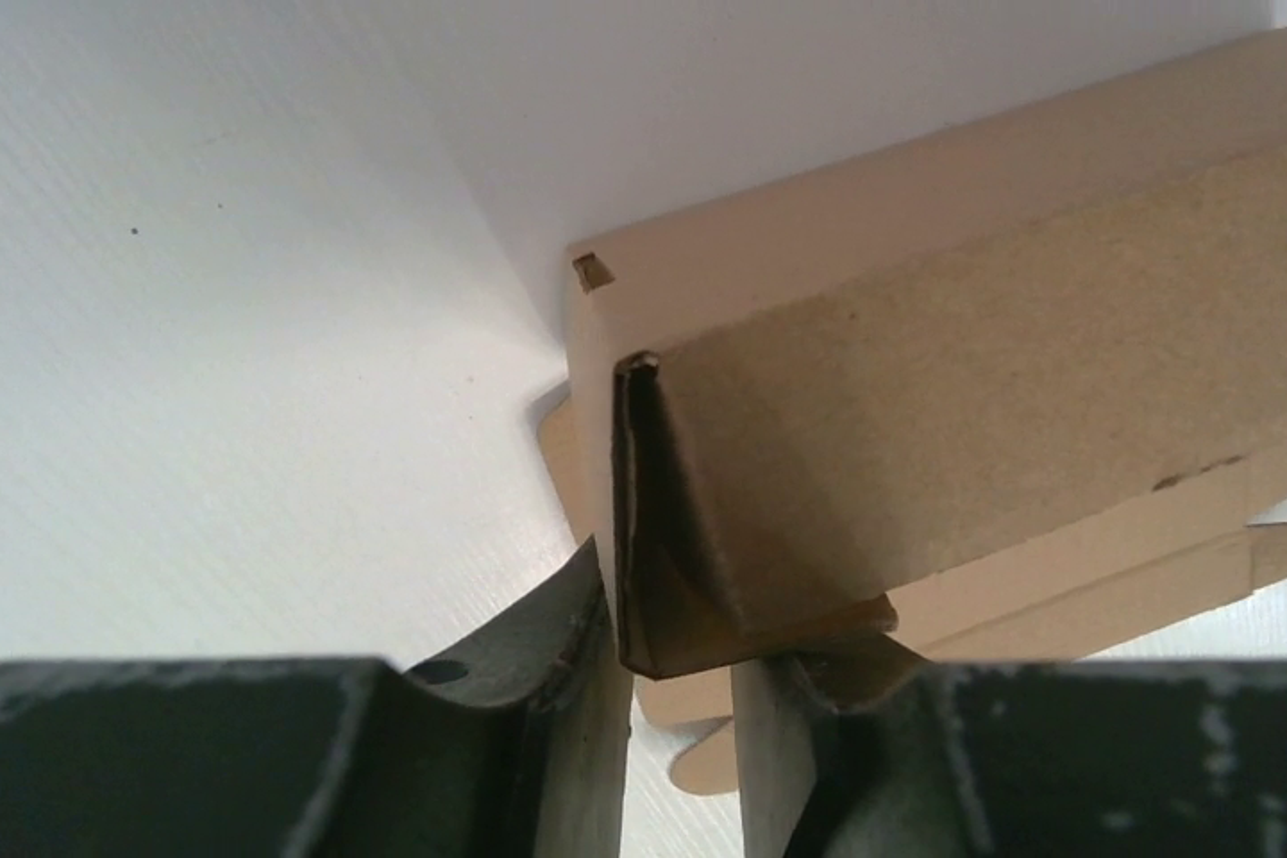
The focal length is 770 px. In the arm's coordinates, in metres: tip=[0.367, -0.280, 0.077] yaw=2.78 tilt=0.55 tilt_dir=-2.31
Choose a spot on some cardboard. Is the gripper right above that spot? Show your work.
Cardboard: pixel (1207, 576)
Where the gripper would land: (629, 412)
Error right in the image ≈ 0.203 m
Error up in the image ≈ -0.076 m
Image right, in the arm's axes = (cos(yaw), sin(yaw)) = (cos(2.78), sin(2.78)) = (-0.935, 0.354)
Image up, in the arm's axes = (-sin(yaw), cos(yaw)) = (-0.354, -0.935)
Move = error right × image right + error up × image up = 0.203 × (-0.935, 0.354) + (-0.076) × (-0.354, -0.935) = (-0.163, 0.143) m
Target = tip + move = (0.367, -0.280) + (-0.163, 0.143) = (0.204, -0.137) m
Length of the move = √((-0.163)² + 0.143²) = 0.217 m
Lined up (within 0.02 m)? 0.217 ≥ 0.02, so no
